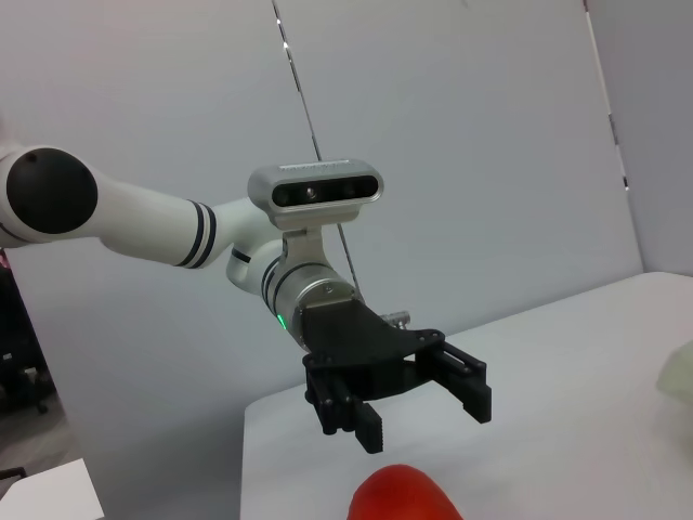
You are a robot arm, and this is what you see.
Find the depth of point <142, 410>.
842 mm
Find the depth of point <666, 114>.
826 mm
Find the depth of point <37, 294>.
799 mm
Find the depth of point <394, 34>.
845 mm
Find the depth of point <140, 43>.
781 mm
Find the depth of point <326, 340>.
415 mm
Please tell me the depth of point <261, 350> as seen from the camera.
869 mm
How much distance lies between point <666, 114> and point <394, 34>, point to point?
355 mm
